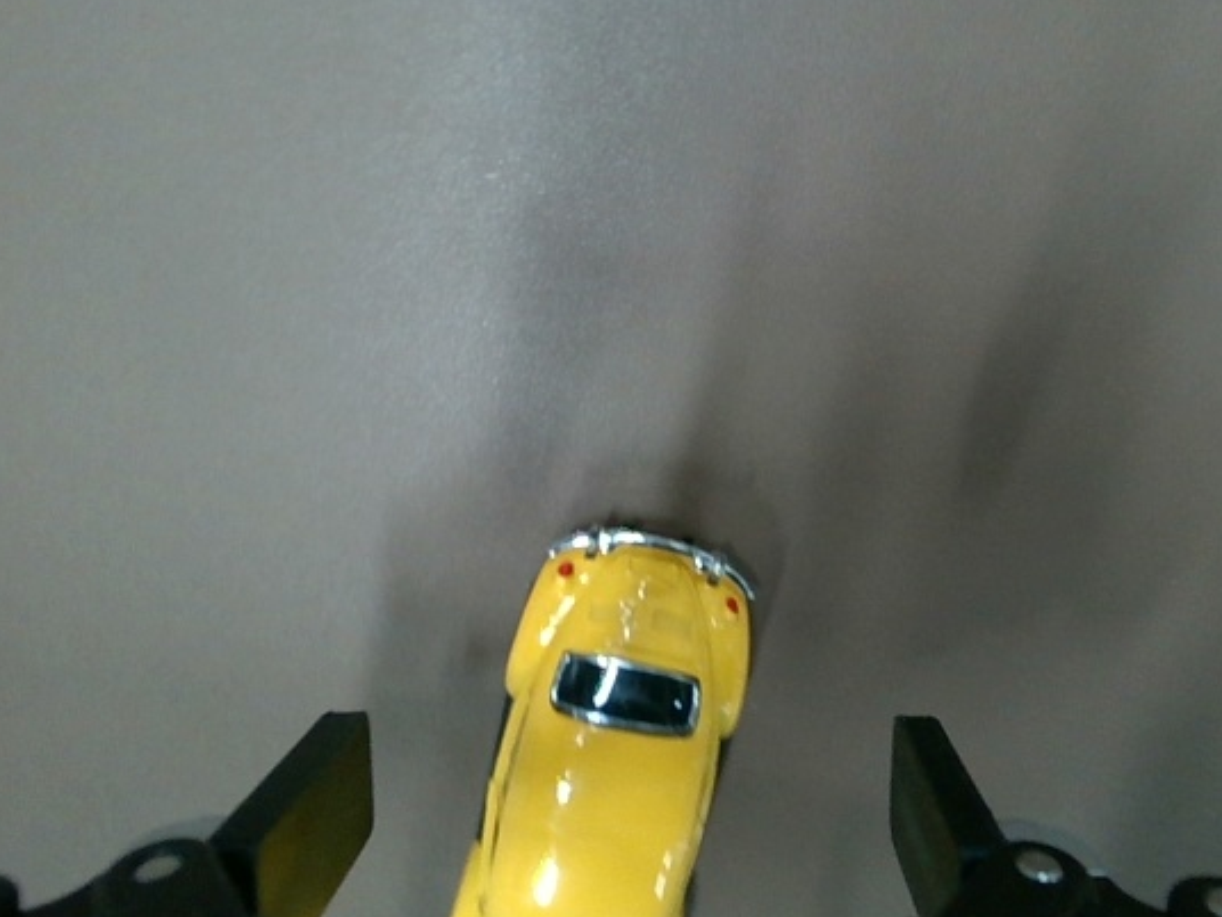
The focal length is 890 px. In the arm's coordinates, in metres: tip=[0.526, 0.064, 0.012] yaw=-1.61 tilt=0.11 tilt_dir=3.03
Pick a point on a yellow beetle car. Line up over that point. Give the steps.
Yellow beetle car: pixel (630, 648)
Going straight down, the gripper lands at: (635, 736)
Offset right in the picture ~ 0.000 m
Offset up in the picture ~ 0.021 m
Picture right, in the arm's axes = (cos(yaw), sin(yaw)) = (cos(-1.61), sin(-1.61)) = (-0.039, -0.999)
Picture up, in the arm's axes = (-sin(yaw), cos(yaw)) = (0.999, -0.039)
Move = offset right * picture right + offset up * picture up = 0.000 * (-0.039, -0.999) + 0.021 * (0.999, -0.039) = (0.021, -0.001) m
Goal = tip + move = (0.526, 0.064) + (0.021, -0.001) = (0.547, 0.063) m
Distance to move = sqrt(0.021**2 + (-0.001)**2) = 0.021 m
Lined up to begin with (within 0.02 m)? 0.021 >= 0.02, so no
